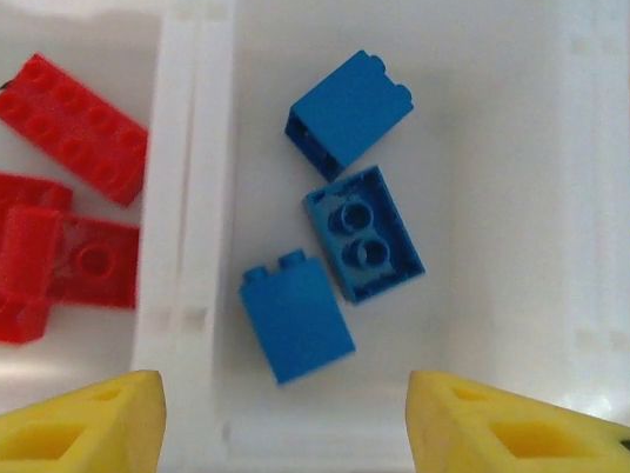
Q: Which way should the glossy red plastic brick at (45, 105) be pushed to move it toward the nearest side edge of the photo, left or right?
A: Left.
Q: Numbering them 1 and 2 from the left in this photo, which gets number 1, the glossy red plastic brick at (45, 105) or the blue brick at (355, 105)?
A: The glossy red plastic brick.
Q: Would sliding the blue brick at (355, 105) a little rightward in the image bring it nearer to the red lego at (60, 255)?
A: No.
